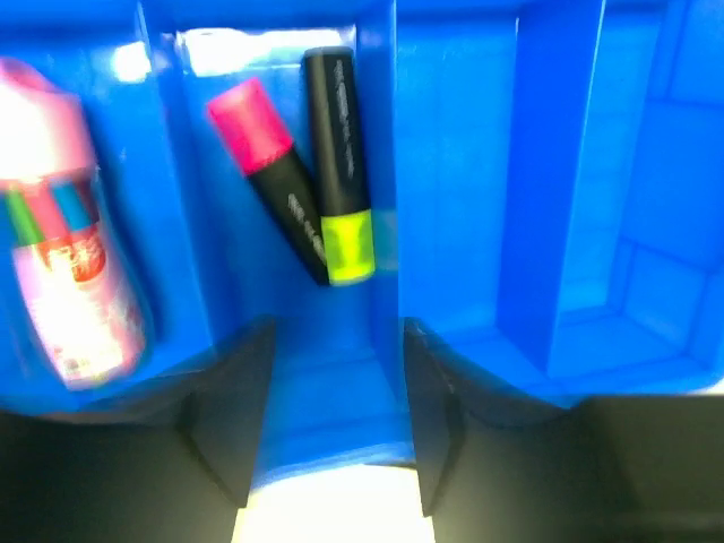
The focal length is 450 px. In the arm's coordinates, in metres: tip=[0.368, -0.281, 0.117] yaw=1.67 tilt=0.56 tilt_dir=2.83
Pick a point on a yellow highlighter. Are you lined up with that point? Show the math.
Yellow highlighter: at (343, 192)
Going straight down, the gripper lands at: (305, 253)
Gap right in the image ~ 0.018 m
Gap up in the image ~ 0.030 m
Image right, in the arm's axes = (cos(yaw), sin(yaw)) = (cos(1.67), sin(1.67)) = (-0.099, 0.995)
Image up, in the arm's axes = (-sin(yaw), cos(yaw)) = (-0.995, -0.099)
Move = gap right * image right + gap up * image up = 0.018 * (-0.099, 0.995) + 0.030 * (-0.995, -0.099) = (-0.032, 0.015) m
New position = tip + move = (0.368, -0.281) + (-0.032, 0.015) = (0.336, -0.266) m
Distance to move = sqrt((-0.032)**2 + 0.015**2) = 0.035 m
Lined up (within 0.02 m)? 0.035 >= 0.02, so no
